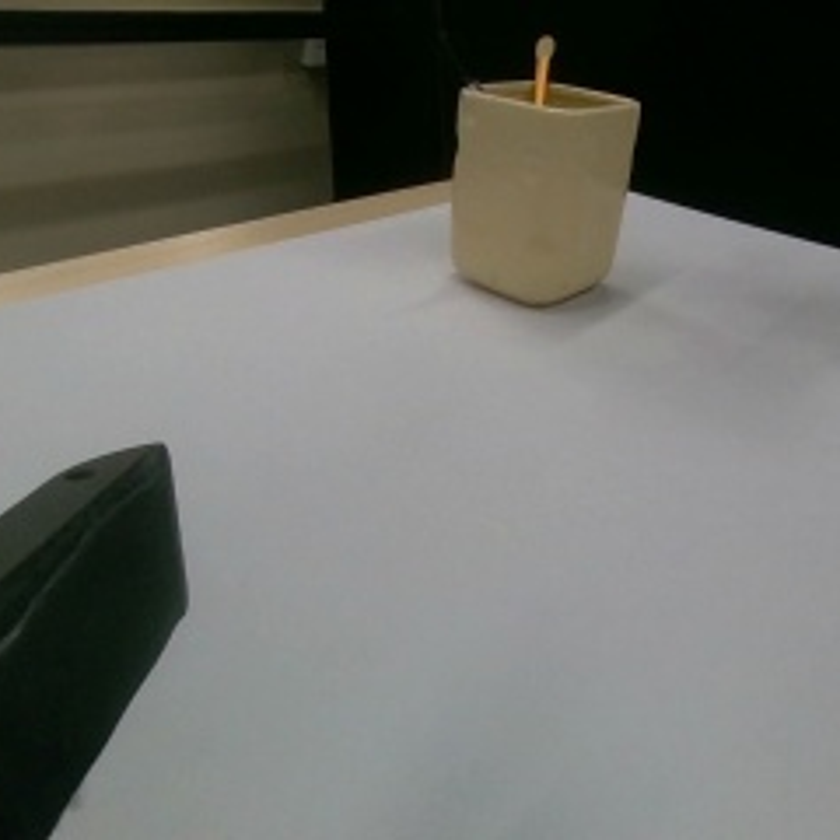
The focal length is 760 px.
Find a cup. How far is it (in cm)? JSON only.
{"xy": [547, 194], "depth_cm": 40.1}
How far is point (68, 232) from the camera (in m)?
1.460
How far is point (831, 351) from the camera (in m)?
0.423
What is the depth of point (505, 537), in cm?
26.7
